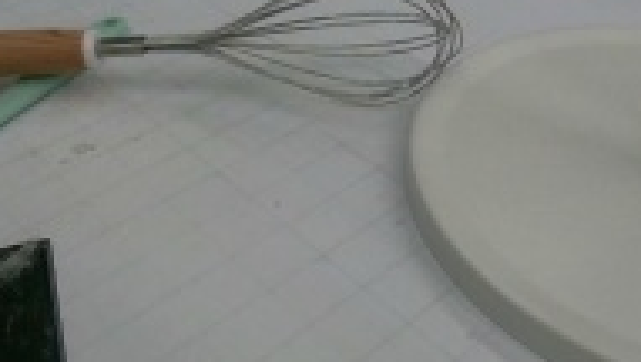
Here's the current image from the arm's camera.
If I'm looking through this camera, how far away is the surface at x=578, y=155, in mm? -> 273 mm or so.
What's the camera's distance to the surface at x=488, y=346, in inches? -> Looks like 8.6 in.
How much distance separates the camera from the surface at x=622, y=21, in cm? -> 37.8 cm from the camera.
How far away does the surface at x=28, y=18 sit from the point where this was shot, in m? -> The camera is 0.369 m from the surface at x=28, y=18.
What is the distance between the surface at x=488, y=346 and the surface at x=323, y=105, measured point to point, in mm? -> It comes to 137 mm.
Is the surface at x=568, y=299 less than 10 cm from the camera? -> no
